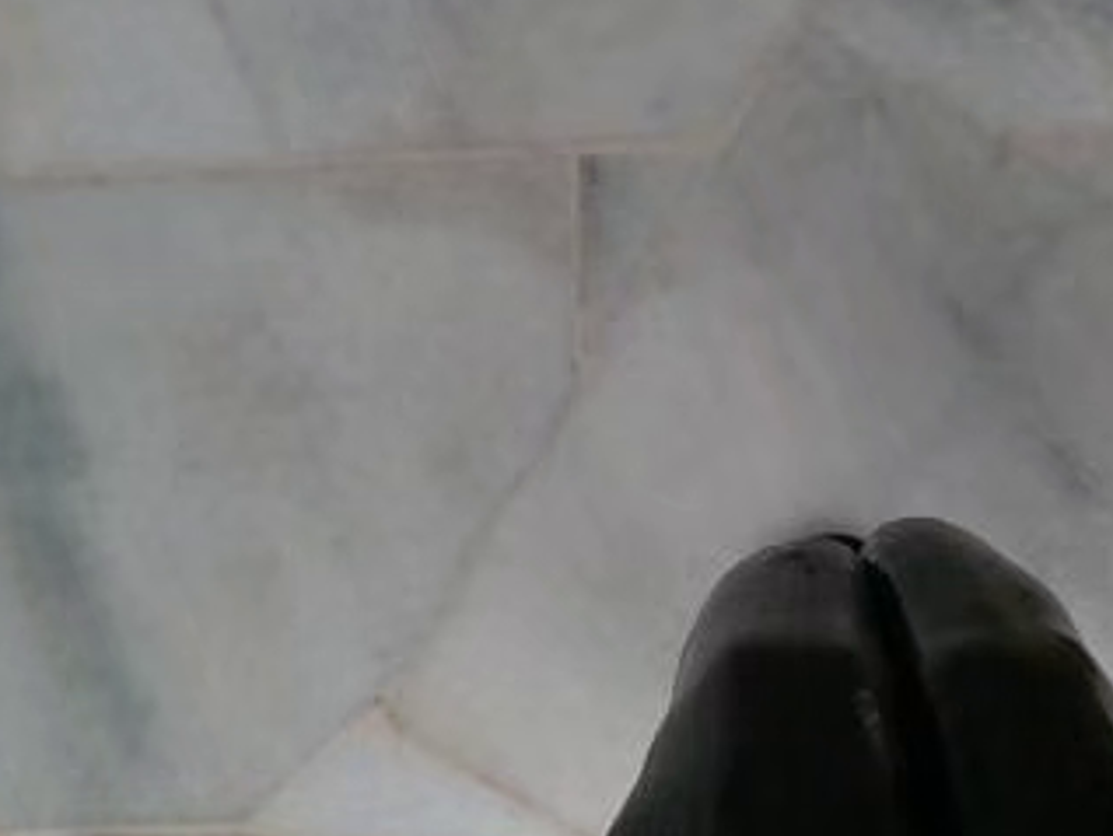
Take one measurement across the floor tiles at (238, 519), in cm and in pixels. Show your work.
Physical span ≈ 30.4 cm
Endpoints: (225, 177), (249, 806)
Apparent span = √((249 − 225)² + (806 − 177)²) = 629 px
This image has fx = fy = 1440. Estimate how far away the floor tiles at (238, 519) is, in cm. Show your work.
Distance from the camera = focal length × physical span ÷ apparent span = 1440 × 30.4 ÷ 629 = 69.6 cm
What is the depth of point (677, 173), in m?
0.69
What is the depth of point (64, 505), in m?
0.69
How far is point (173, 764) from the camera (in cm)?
69.0
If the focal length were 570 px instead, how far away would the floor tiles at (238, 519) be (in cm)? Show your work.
Distance from the camera = focal length × physical span ÷ apparent span = 570 × 30.4 ÷ 629 = 27.5 cm
